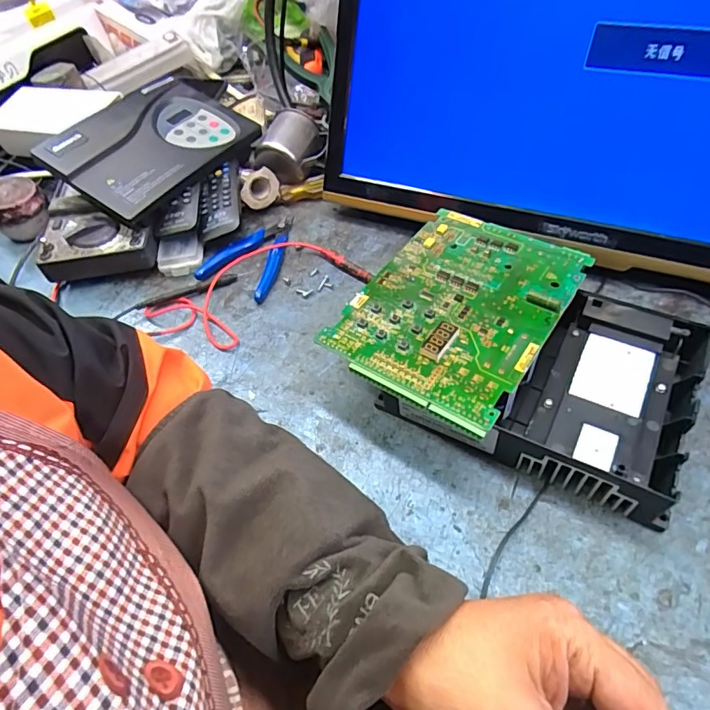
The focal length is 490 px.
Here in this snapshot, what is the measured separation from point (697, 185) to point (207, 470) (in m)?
0.58

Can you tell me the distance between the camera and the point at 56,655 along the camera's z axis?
152 millimetres

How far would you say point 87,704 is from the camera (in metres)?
0.15

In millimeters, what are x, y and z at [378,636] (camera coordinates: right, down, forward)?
(11, 128, 226)

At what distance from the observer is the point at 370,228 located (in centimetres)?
54.5

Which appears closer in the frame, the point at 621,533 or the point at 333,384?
the point at 621,533

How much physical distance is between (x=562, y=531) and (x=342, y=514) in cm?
15.6

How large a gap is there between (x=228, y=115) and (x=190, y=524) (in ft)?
1.58

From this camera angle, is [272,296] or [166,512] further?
[272,296]

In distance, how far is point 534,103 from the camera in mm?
636

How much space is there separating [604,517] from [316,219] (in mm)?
405

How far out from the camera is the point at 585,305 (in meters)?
0.39

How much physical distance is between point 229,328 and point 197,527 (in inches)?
8.86

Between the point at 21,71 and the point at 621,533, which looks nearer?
the point at 621,533

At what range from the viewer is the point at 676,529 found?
32.6 cm

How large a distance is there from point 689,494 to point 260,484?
0.939ft

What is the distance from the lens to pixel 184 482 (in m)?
0.29

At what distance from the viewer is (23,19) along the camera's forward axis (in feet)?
2.13

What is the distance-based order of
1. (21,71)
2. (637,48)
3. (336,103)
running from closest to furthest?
(637,48) < (336,103) < (21,71)

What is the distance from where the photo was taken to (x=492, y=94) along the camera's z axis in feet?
2.33

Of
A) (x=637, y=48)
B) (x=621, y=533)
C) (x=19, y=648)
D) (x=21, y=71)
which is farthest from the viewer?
(x=21, y=71)

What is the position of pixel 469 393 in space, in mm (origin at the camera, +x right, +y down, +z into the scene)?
(75, 25, 323)

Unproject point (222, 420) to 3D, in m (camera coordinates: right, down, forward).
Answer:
(-0.085, 0.042, 0.315)
